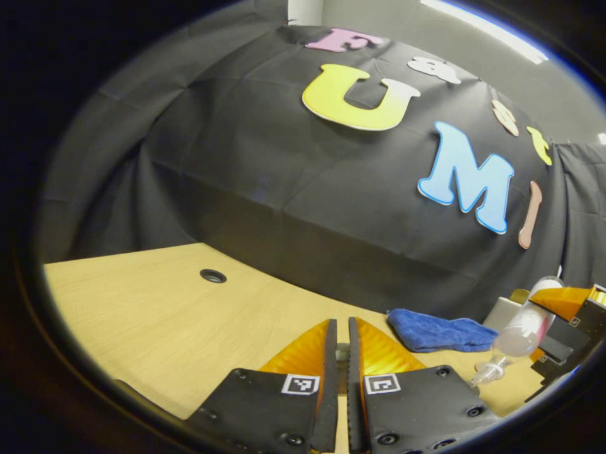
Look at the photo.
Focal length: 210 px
Estimate how far from the lens the surface at (250,214) is. Measure in meters. Round it.
0.51 m
How far is the surface at (254,132) from where the picture was taken? Measure in meters. Round it.
0.50 m
Compute the norm of the vector from the surface at (466,171) to the surface at (243,118). Measure in meters. Round it.
0.71 m
How distant is the surface at (274,111) from the surface at (216,358)? Measure in meters. Round it.
0.63 m
Of the surface at (274,111) and the surface at (216,358), which one is farther from the camera?
the surface at (274,111)
Estimate depth: the surface at (217,311). Measure in meters. Round it.
0.26 m
Checking: how far is the surface at (243,118) from my camera right now? Measure in meters. Round it.
0.50 m
